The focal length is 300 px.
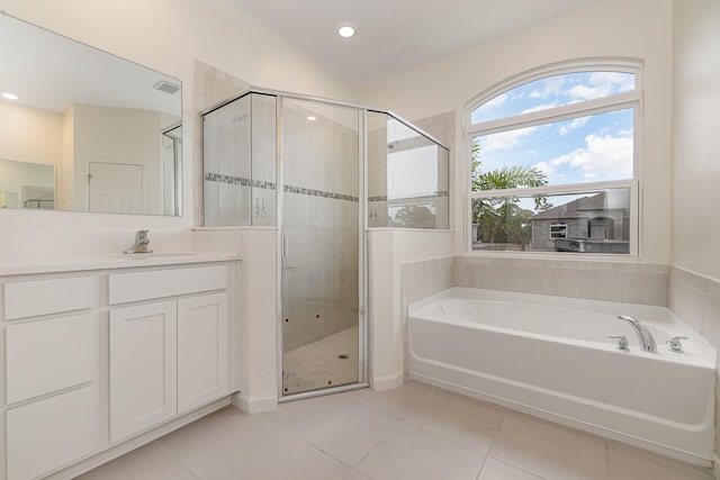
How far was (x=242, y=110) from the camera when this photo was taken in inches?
81.1

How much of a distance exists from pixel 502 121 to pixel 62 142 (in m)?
3.27

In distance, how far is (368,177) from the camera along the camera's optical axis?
7.58 feet

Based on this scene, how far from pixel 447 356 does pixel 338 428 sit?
2.93 ft

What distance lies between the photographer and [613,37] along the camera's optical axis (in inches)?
93.2

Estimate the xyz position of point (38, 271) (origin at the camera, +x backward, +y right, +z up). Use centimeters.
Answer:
(-117, -124, -12)

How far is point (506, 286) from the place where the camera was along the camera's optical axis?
2.87 meters

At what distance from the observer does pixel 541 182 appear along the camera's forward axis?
2.75 meters

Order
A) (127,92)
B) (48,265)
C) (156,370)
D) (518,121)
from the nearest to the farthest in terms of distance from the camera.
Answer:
1. (48,265)
2. (156,370)
3. (127,92)
4. (518,121)

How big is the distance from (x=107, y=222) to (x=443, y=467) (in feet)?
7.27

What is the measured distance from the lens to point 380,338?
2.16 meters

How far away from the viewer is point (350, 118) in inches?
89.1

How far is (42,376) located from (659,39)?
4.10 meters

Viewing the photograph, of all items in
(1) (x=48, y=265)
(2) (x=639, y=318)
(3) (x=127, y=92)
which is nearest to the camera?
(1) (x=48, y=265)

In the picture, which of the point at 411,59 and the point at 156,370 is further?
the point at 411,59

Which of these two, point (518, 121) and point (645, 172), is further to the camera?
point (518, 121)

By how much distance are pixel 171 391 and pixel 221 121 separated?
68.0 inches

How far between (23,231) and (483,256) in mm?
3242

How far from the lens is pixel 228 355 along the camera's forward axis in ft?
6.07

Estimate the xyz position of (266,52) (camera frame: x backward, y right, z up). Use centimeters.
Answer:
(-266, -82, 164)

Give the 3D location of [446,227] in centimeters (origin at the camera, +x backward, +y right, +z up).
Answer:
(-310, 88, 13)

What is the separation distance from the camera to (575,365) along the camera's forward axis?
5.56 feet

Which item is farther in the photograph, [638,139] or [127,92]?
[638,139]
